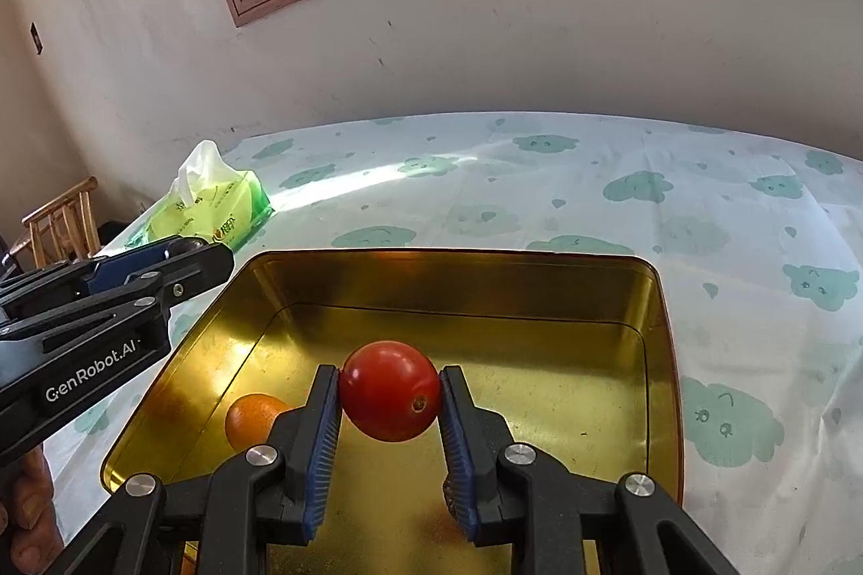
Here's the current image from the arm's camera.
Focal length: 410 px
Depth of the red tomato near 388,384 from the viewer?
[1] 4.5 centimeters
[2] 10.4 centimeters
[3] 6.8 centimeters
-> 2
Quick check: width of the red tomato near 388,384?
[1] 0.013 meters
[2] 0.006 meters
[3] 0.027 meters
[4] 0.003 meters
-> 3
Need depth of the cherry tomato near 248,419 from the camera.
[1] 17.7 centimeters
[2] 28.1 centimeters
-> 1
